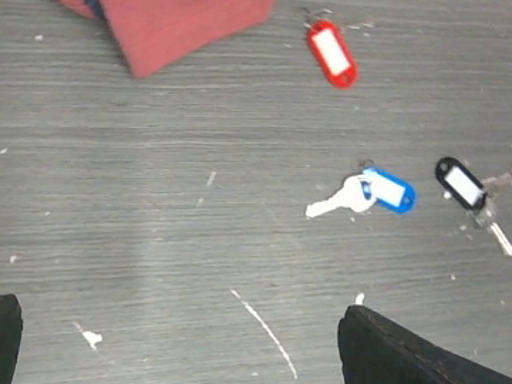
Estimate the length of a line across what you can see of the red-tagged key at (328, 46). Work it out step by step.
True span ≈ 5.5 cm
Edges: (313, 15), (348, 86)
Apparent span = √((348 − 313)² + (86 − 15)²) = 79 px
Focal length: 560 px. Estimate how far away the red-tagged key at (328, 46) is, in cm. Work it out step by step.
Depth = focal length × true span ÷ apparent span = 560 × 5.5 ÷ 79 = 39.0 cm
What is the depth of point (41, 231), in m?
0.344
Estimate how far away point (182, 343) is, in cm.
36.7
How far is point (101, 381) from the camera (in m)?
0.355
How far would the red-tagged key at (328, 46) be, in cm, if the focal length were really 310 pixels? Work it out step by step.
Depth = focal length × true span ÷ apparent span = 310 × 5.5 ÷ 79 = 21.6 cm
